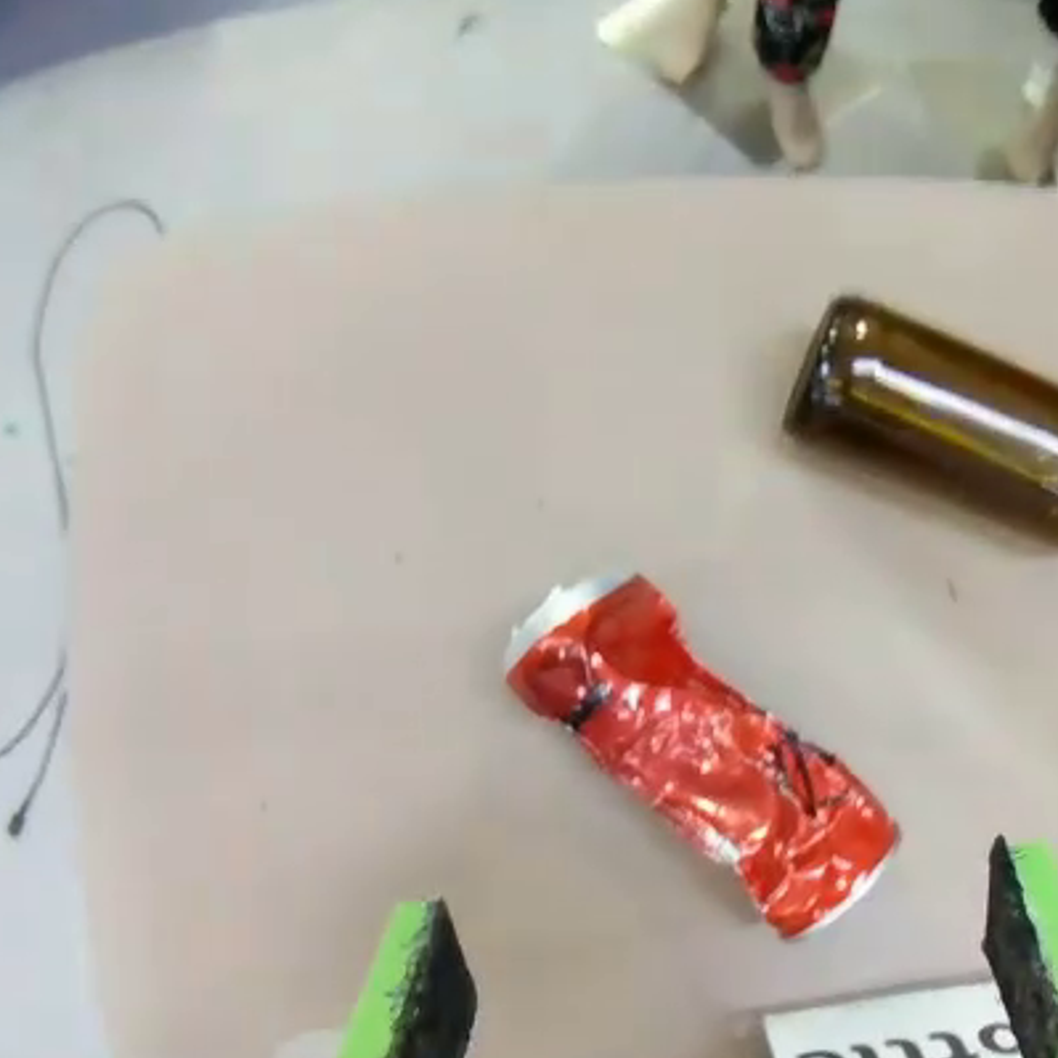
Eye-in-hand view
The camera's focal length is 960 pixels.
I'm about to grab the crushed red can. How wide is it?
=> 0.041 m.
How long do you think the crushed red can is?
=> 0.124 m.
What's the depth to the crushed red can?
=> 0.274 m.
